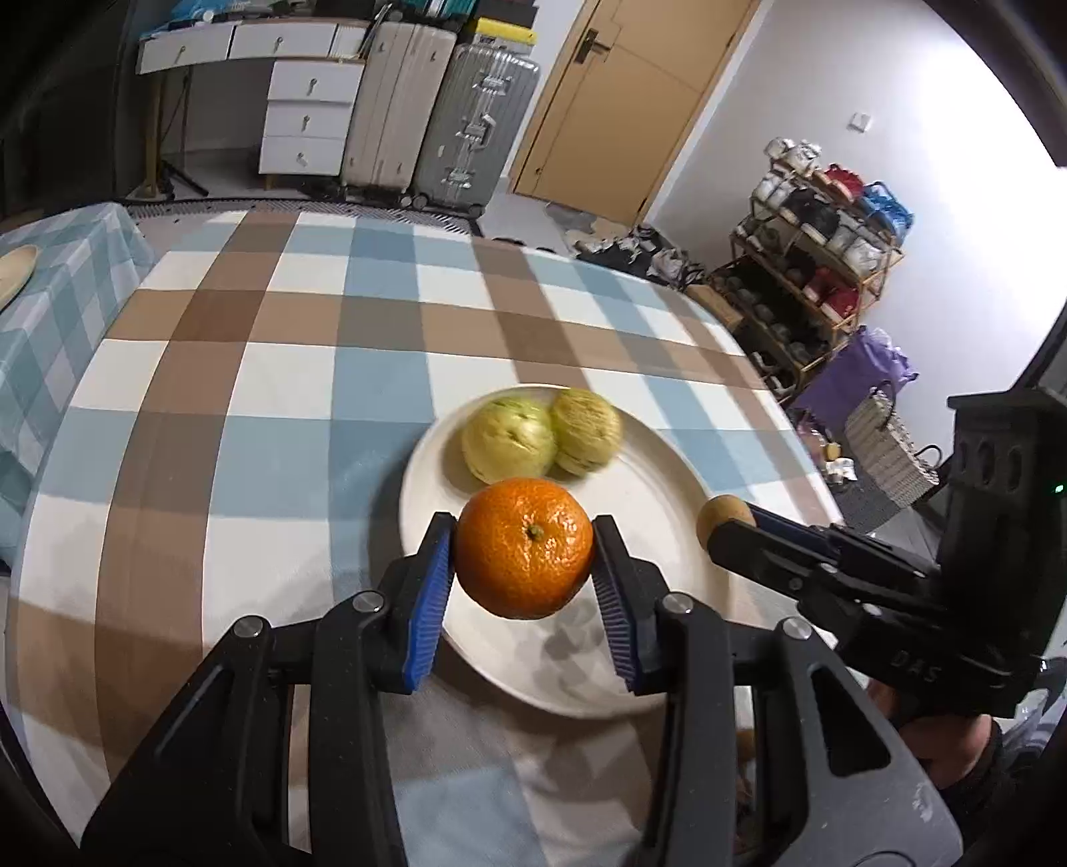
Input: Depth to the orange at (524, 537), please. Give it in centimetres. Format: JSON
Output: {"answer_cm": 10.1}
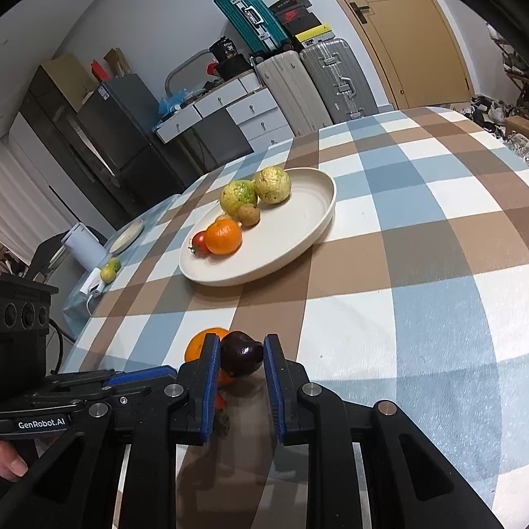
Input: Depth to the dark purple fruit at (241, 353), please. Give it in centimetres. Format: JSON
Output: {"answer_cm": 12.7}
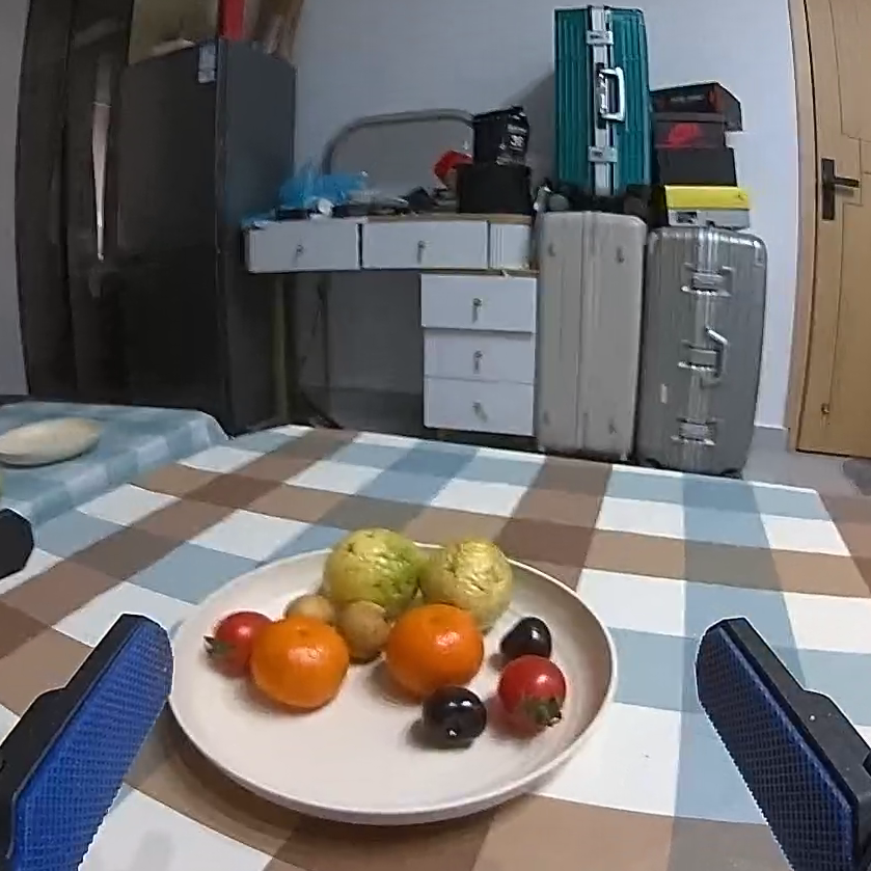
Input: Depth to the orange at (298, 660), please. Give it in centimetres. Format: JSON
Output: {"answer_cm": 24.9}
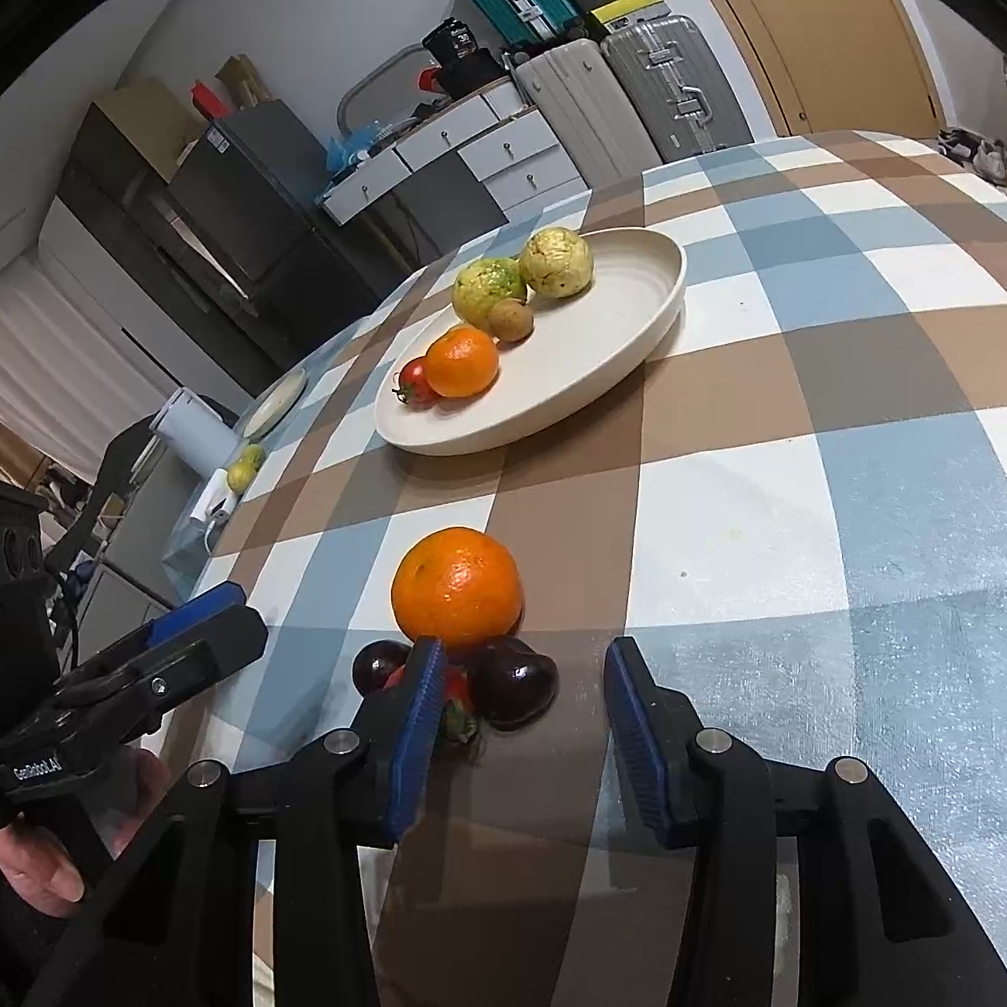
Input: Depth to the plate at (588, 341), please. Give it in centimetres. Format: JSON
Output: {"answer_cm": 23.5}
